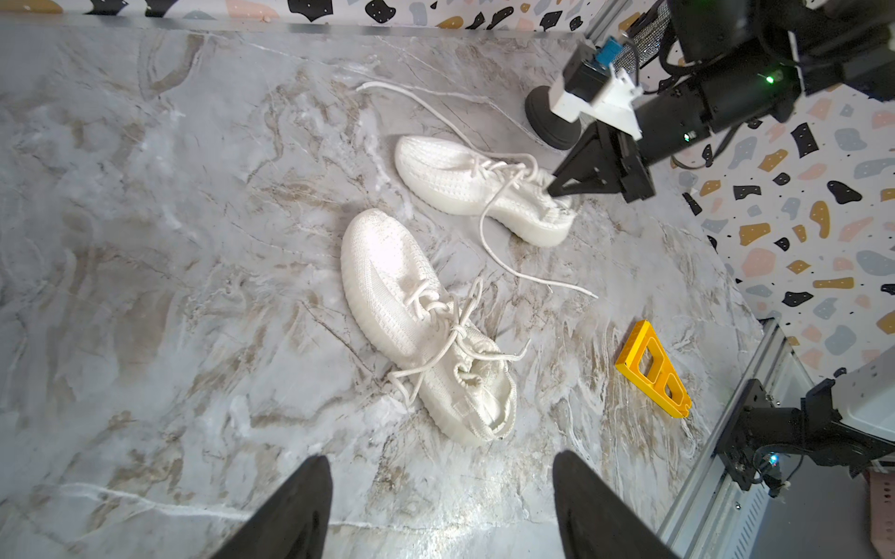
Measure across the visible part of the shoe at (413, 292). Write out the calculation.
True size ≈ 23.2 cm
Edge pixels: (365, 210), (499, 438)
Size in pixels = √((499 − 365)² + (438 − 210)²) = 264 px
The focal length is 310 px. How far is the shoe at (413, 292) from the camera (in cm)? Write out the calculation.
Depth = focal length × true size / size in pixels = 310 × 23.2 / 264 = 27.2 cm
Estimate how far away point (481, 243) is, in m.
0.40
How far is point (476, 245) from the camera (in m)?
0.39
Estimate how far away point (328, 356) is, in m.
0.28
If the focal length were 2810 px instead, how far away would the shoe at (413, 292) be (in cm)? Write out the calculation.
Depth = focal length × true size / size in pixels = 2810 × 23.2 / 264 = 246.9 cm
